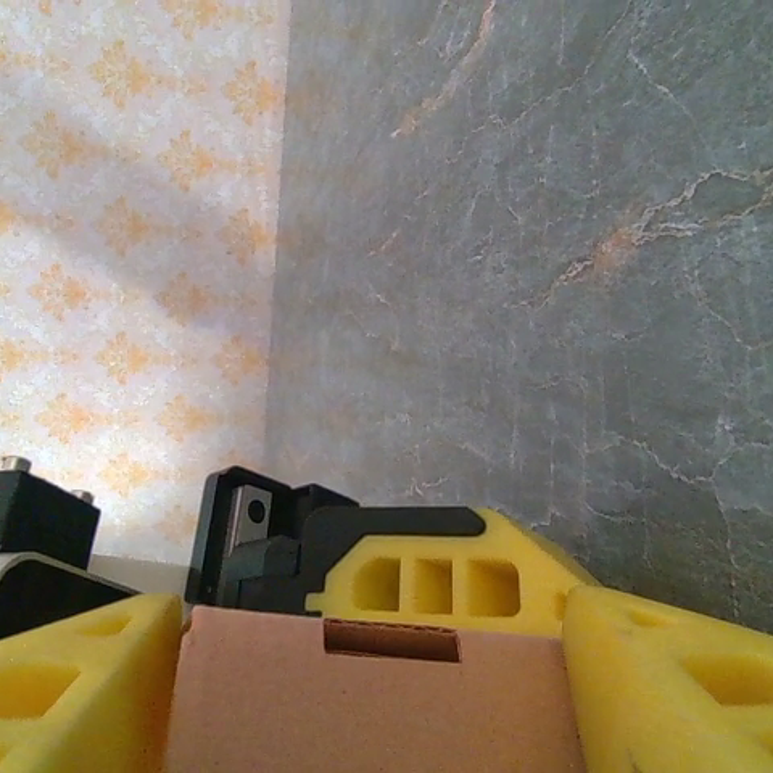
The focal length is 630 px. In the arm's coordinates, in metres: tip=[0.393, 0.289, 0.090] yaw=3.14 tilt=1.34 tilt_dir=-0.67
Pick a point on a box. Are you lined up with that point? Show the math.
Box: pixel (293, 693)
Going straight down, the gripper lands at: (750, 595)
Offset right in the image ≈ 0.011 m, after correcting for the viewing angle (in raw pixels, the point is left of the landing spot)
Offset up in the image ≈ -0.006 m
Image right, in the arm's axes = (cos(yaw), sin(yaw)) = (cos(3.14), sin(3.14)) = (-1.000, 0.002)
Image up, in the arm's axes = (-sin(yaw), cos(yaw)) = (-0.002, -1.000)
Move = offset right × image right + offset up × image up = 0.011 × (-1.000, 0.002) + (-0.006) × (-0.002, -1.000) = (-0.011, 0.006) m
Target = tip + move = (0.393, 0.289) + (-0.011, 0.006) = (0.382, 0.295) m
Distance to move = √((-0.011)² + 0.006²) = 0.013 m
Lined up (within 0.02 m)? 0.013 < 0.02, so yes
